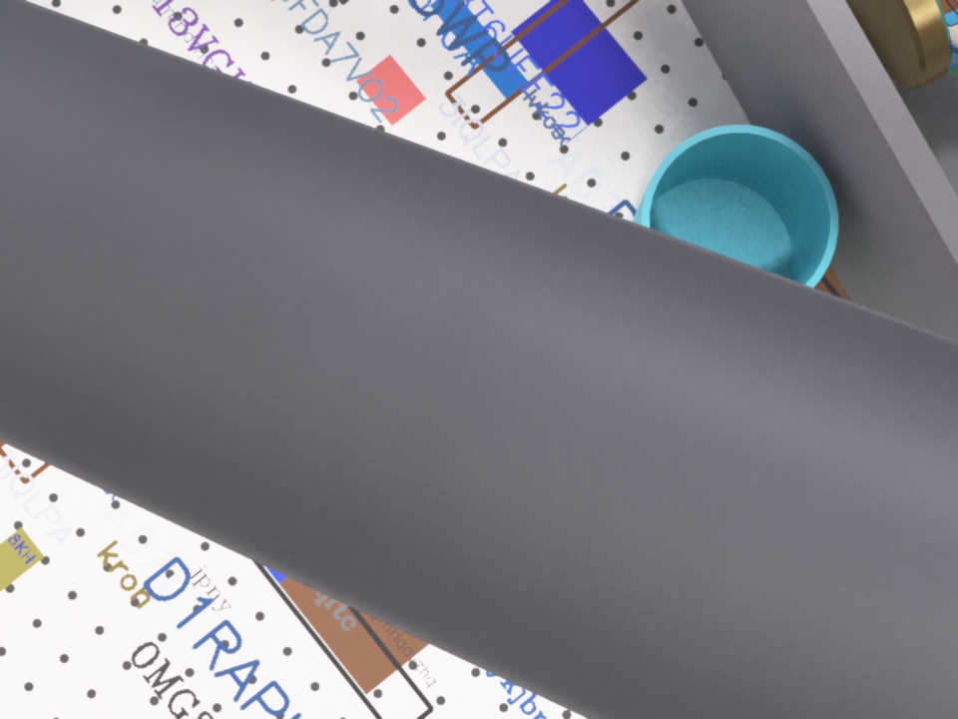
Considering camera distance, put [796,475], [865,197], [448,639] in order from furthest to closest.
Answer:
1. [865,197]
2. [448,639]
3. [796,475]

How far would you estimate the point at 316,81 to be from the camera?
0.865 m

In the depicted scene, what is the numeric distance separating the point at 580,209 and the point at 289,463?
51 millimetres

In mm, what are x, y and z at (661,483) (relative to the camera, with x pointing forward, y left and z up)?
(242, -21, -15)

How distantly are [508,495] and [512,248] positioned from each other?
0.033 meters

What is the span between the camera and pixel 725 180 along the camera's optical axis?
0.857 metres

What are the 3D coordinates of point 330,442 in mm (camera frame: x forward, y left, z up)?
(259, 19, -11)

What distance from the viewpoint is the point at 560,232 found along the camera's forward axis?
265 millimetres

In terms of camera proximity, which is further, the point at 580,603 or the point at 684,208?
the point at 684,208

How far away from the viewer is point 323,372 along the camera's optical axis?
0.850 ft

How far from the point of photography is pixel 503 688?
0.841 m

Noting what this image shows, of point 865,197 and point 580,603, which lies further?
point 865,197

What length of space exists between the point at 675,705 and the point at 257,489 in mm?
61

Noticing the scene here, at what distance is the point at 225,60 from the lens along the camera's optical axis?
2.842 feet

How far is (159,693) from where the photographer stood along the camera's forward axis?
2.758 feet

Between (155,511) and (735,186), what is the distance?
0.590m

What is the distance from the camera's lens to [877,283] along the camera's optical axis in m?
0.799

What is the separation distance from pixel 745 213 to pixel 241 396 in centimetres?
61.2

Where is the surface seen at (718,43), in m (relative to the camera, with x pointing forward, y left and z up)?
(0.845, -0.098, 0.130)

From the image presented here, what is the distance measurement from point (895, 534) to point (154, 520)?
2.111 feet

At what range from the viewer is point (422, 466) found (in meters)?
0.254

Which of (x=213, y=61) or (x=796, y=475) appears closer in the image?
(x=796, y=475)

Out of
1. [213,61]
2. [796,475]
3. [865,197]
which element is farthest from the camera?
[213,61]
